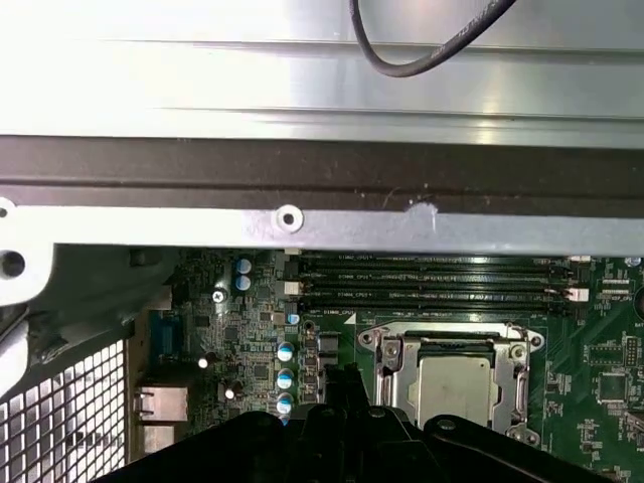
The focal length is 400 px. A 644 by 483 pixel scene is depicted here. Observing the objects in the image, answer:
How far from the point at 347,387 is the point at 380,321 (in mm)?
85

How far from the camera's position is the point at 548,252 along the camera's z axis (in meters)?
0.071

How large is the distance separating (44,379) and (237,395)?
112mm

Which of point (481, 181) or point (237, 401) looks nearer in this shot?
point (481, 181)

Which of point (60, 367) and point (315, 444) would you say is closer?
point (315, 444)

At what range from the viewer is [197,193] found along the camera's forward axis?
2.74 inches

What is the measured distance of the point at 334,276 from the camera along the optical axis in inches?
8.72

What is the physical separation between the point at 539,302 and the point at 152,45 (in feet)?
0.896

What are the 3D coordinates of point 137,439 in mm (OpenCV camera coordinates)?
(-91, 94, 196)

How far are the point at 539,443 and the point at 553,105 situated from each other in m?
0.204

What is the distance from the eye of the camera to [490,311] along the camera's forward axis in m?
0.221

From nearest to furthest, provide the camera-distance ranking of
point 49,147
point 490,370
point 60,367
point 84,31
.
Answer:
point 49,147 < point 60,367 < point 490,370 < point 84,31

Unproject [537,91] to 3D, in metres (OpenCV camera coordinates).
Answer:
(0.136, -0.098, 0.246)

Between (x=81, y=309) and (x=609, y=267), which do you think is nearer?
(x=81, y=309)

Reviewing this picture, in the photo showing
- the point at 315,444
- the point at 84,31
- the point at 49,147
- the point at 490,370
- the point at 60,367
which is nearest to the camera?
the point at 49,147

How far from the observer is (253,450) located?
0.098 meters

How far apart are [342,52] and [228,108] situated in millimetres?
78

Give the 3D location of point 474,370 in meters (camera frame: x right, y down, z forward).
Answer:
(0.084, 0.066, 0.216)

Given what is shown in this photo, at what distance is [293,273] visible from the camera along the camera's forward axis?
0.205 meters

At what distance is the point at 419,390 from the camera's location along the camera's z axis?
0.218 metres

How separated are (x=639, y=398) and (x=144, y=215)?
28.0 cm

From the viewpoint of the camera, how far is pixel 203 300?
224 mm

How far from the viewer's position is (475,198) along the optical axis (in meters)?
0.070
